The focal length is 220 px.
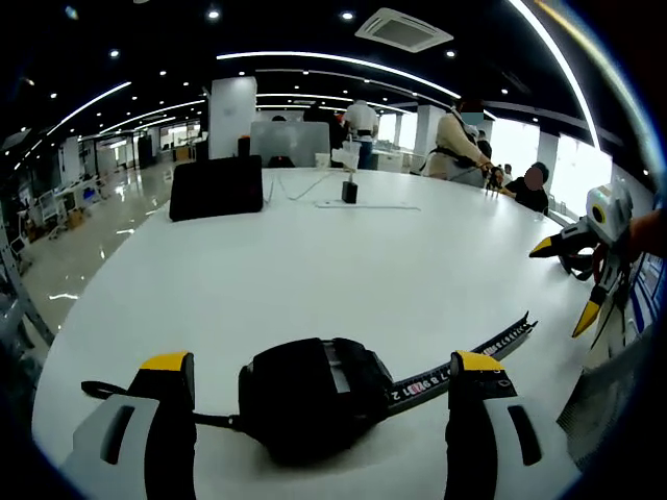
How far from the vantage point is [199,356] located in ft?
0.550

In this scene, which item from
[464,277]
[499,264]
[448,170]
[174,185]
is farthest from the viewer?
[448,170]

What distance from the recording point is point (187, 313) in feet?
0.693

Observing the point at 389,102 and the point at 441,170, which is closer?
the point at 441,170

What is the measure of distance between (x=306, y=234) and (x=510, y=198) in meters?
1.750

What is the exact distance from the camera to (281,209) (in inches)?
19.92

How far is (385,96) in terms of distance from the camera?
4.870m

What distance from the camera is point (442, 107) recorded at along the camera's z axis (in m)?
4.651

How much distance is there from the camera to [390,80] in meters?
3.899

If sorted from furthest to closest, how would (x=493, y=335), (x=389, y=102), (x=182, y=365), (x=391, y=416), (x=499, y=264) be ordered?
(x=389, y=102)
(x=499, y=264)
(x=493, y=335)
(x=391, y=416)
(x=182, y=365)

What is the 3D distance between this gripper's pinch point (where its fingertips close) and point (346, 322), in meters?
0.114

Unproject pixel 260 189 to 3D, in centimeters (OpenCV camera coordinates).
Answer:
(-15.7, -14.9, 47.4)

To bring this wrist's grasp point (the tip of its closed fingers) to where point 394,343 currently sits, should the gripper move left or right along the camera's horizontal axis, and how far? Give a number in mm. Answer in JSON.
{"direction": "right", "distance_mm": 63}

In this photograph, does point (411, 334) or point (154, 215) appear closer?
point (411, 334)

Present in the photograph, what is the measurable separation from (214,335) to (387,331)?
180 millimetres

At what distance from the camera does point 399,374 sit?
173mm

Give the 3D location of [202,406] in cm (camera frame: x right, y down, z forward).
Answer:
(-10.2, 12.4, 12.5)

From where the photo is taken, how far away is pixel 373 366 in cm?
9.7

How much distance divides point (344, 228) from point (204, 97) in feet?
18.435

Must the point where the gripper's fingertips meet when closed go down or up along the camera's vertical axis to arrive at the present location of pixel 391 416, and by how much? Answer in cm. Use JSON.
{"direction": "down", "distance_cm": 7.2}

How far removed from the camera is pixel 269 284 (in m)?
0.272

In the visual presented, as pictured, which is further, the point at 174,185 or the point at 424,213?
the point at 424,213

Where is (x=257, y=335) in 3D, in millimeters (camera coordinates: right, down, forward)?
(-71, 81, 202)

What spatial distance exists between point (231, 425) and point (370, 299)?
20.4cm

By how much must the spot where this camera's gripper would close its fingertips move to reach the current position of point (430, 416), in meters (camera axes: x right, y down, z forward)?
(0.082, 0.077, 0.018)

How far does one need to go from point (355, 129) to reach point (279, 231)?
2.774 meters

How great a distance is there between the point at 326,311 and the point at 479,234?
0.483 metres
